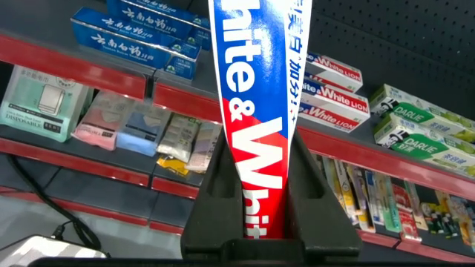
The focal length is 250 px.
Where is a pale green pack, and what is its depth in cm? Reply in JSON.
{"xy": [401, 136], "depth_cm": 41.9}
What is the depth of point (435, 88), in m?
0.654
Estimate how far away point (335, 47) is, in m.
0.614
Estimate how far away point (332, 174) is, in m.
0.862
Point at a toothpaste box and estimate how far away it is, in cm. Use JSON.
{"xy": [113, 35], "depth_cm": 36.0}
